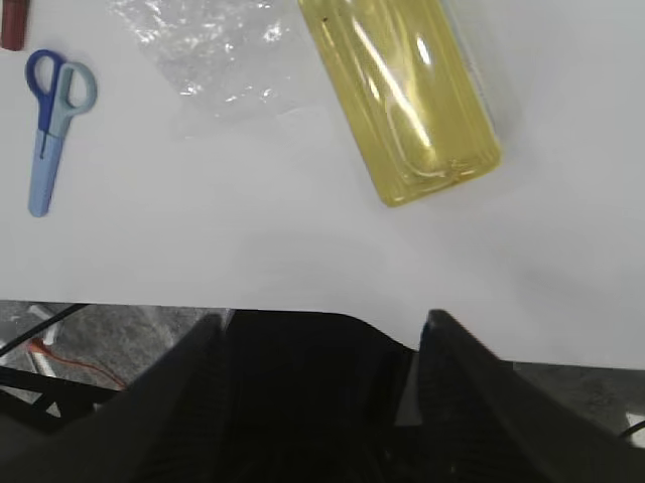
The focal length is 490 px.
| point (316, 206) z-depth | 307 mm |
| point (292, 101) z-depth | 295 mm |
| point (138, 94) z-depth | 326 mm |
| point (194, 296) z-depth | 356 mm |
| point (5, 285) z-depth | 414 mm |
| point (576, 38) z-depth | 242 mm |
